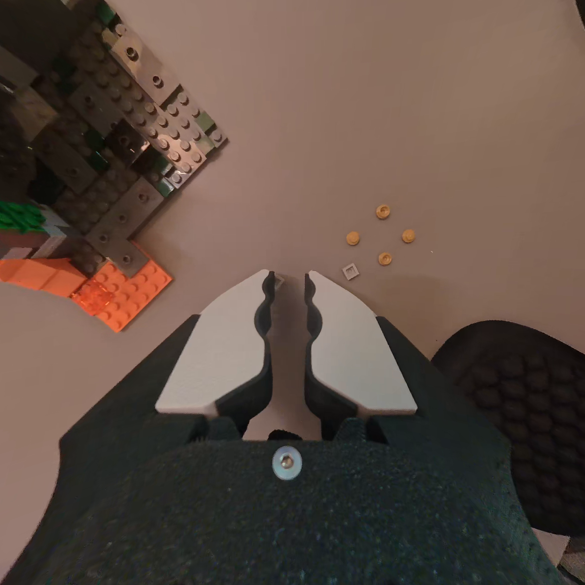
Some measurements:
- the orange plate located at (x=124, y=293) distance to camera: 0.148 meters
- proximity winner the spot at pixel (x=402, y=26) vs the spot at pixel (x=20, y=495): The spot at pixel (x=402, y=26)
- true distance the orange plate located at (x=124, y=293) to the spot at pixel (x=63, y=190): 0.063 meters
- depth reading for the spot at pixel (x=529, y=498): 0.173 meters
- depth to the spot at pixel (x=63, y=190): 0.135 meters
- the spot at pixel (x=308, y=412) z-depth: 0.174 meters
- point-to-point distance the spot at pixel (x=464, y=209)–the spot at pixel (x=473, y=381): 0.108 meters
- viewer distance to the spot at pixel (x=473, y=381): 0.156 meters
